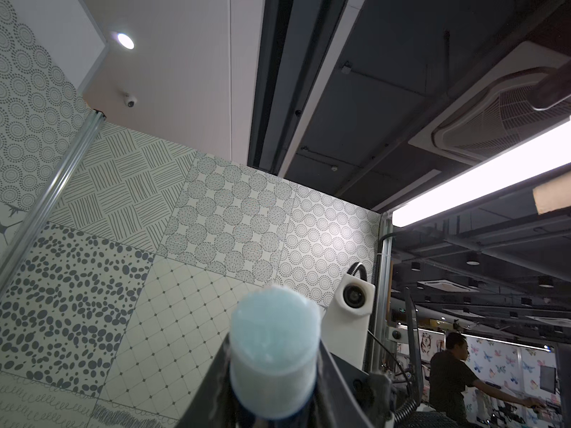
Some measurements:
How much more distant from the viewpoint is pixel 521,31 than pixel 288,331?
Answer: 132.3 centimeters.
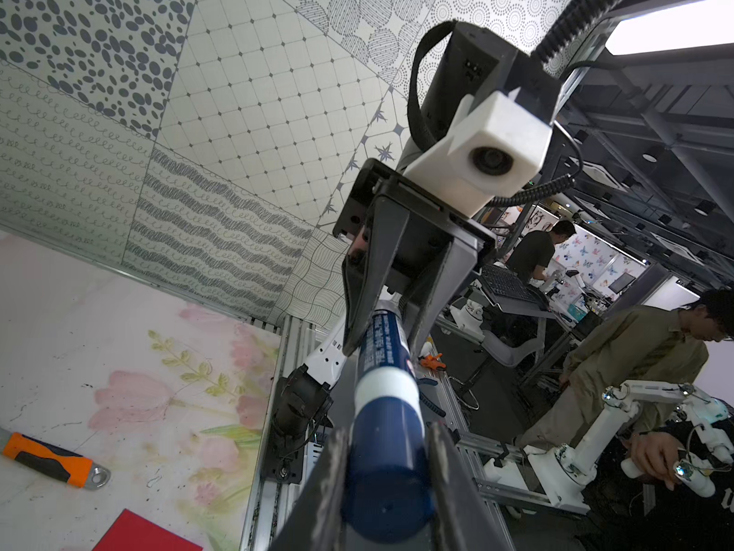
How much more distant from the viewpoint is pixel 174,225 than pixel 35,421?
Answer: 29.1 centimeters.
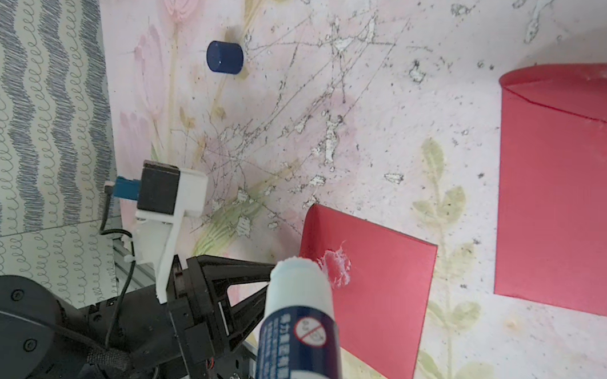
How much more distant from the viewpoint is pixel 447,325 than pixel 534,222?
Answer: 4.1 centimeters.
